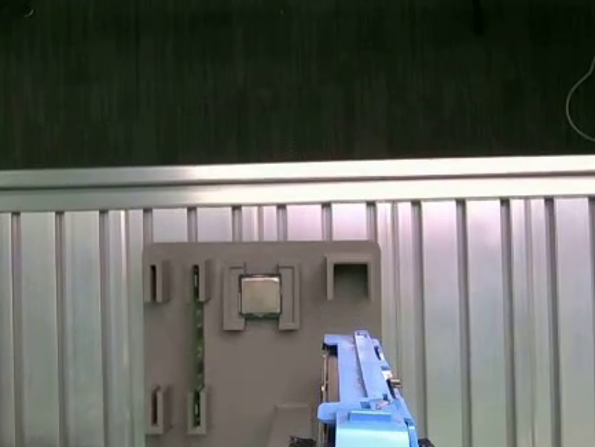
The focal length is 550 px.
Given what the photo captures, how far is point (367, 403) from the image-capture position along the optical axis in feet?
0.484

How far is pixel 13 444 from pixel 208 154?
35.53 inches

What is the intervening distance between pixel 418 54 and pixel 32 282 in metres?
1.068

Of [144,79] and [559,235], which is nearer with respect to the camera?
[559,235]

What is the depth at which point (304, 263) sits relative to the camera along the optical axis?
18.50 inches

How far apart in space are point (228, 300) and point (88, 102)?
1.037 meters

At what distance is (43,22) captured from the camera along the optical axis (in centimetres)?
134.5

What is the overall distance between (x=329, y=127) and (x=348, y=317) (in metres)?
0.892

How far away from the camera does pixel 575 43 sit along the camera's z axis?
1287mm

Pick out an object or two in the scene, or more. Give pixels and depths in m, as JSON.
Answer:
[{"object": "disk", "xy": [360, 424], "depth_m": 0.129}]

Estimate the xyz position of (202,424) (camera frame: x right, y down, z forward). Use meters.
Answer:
(-0.078, 0.166, 0.452)

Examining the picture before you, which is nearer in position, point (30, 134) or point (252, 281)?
point (252, 281)

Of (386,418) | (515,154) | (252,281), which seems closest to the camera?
(386,418)

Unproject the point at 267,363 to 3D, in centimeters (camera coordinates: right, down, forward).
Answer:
(-2.6, 12.1, 46.9)

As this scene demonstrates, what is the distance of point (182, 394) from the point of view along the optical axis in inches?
18.56

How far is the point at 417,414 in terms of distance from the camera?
1.540 feet

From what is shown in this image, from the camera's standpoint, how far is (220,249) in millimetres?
475

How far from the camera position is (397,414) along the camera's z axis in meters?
0.138
